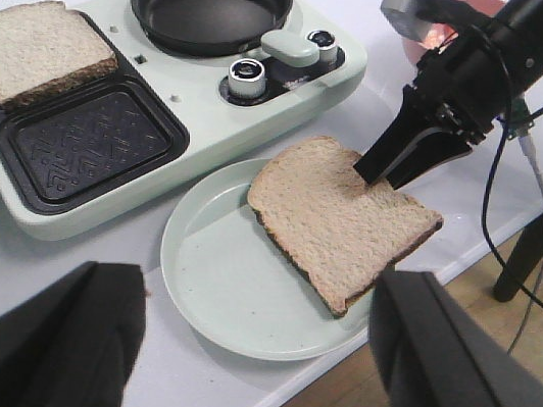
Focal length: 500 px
Query: depth from camera for the spot at (x=252, y=169)
Roughly is fine.
Result: 448 millimeters
Query: Point to a plate, then give the depth in millimeters.
Result: (x=233, y=292), 388 millimeters
